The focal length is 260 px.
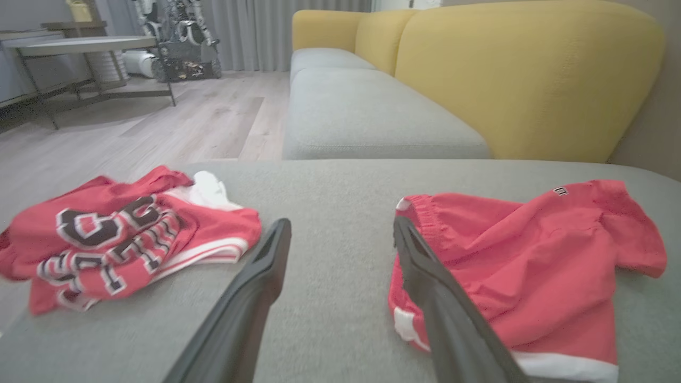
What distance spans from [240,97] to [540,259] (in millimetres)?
2465

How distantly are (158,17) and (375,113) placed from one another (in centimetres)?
337.2

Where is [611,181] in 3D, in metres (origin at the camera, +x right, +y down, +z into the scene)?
(0.326, -0.026, 0.299)

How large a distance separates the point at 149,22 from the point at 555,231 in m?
3.836

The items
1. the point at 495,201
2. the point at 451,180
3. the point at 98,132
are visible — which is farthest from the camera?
the point at 98,132

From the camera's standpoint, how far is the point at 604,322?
20.3cm

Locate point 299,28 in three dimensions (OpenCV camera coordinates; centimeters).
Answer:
(-40.9, -172.6, 252.6)

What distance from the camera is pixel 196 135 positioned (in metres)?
1.493

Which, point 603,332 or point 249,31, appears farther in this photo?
point 249,31

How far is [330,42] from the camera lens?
8.400ft

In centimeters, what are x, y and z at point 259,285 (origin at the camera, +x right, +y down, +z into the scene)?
(-2.3, 2.4, 7.4)

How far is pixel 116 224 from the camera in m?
0.225

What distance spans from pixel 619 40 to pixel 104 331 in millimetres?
973

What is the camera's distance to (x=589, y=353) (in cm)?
19.0

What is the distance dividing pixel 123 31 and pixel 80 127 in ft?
7.172

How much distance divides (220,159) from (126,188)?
105.9 cm

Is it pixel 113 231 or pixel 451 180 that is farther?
pixel 451 180

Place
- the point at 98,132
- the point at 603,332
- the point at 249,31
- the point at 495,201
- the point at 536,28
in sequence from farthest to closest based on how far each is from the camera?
the point at 249,31 > the point at 98,132 > the point at 536,28 > the point at 495,201 > the point at 603,332

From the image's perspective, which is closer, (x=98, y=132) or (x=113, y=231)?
(x=113, y=231)

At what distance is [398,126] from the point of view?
0.696 meters

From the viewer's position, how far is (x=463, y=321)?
0.207ft

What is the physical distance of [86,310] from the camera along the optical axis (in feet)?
0.723

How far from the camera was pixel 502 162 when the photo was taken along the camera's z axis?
1.619 ft
